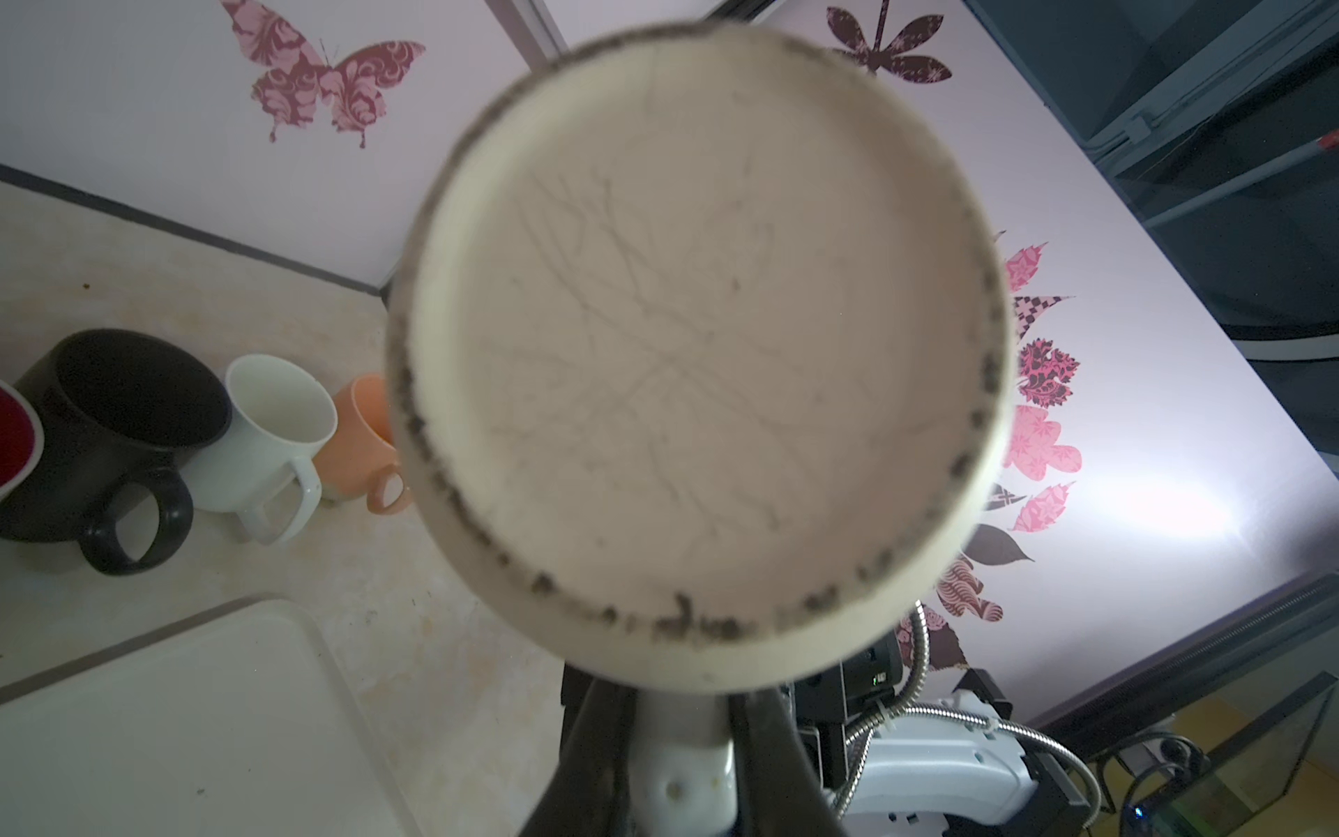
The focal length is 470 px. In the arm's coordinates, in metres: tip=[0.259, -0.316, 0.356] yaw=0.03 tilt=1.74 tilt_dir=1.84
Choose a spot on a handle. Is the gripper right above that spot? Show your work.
Handle: pixel (681, 762)
Going straight down, the gripper lands: below the image
Offset right in the image ~ -0.006 m
Offset up in the image ~ -0.028 m (measured in the arm's xy plane; from this camera angle, the point appears above the landing spot)
Image right, in the arm's axes = (cos(yaw), sin(yaw)) = (cos(0.03), sin(0.03)) = (1.000, 0.030)
Image up, in the arm's axes = (-sin(yaw), cos(yaw)) = (-0.030, 1.000)
Move = offset right * image right + offset up * image up = -0.006 * (1.000, 0.030) + (-0.028) * (-0.030, 1.000) = (-0.005, -0.028) m
New position = tip + move = (0.259, -0.316) + (-0.005, -0.028) = (0.254, -0.344) m
Length of the move = sqrt((-0.005)**2 + (-0.028)**2) = 0.028 m
Lined up (within 0.02 m)? 0.028 >= 0.02, so no
